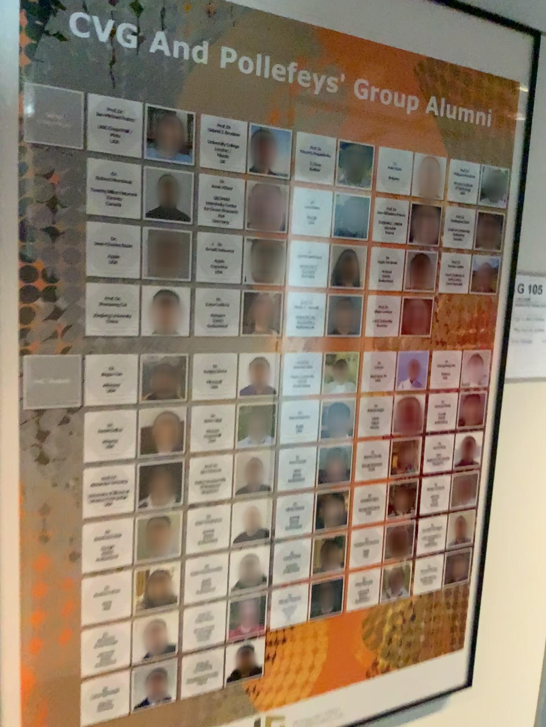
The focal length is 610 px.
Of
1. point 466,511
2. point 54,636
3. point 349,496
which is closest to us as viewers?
point 54,636

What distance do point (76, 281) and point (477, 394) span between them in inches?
30.4

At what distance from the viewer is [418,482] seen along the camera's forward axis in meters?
1.12

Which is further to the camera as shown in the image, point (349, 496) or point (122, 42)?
point (349, 496)

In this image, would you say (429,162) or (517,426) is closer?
(429,162)

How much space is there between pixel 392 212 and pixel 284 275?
23cm

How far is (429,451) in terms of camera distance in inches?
44.4

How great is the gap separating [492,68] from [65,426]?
3.08ft

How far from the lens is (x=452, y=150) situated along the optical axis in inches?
41.7

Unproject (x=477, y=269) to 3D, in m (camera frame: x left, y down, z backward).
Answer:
(-0.38, -0.16, -1.12)

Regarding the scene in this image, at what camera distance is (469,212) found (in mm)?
1094

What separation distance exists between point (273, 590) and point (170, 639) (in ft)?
0.59

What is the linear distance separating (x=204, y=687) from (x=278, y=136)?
0.87 m

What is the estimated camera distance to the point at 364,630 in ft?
3.63

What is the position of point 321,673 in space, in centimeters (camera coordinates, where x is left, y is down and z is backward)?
(-9, 56, -108)

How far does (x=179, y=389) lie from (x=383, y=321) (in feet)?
1.23

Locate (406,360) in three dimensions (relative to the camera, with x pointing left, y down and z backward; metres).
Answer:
(-0.24, 0.01, -1.07)

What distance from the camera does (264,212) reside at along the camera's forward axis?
91 cm

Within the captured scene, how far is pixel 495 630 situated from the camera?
1.32 m

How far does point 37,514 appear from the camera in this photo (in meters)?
0.82

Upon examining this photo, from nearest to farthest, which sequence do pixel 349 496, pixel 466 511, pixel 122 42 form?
1. pixel 122 42
2. pixel 349 496
3. pixel 466 511

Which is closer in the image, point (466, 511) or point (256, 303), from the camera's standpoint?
point (256, 303)

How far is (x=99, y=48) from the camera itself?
0.77 m
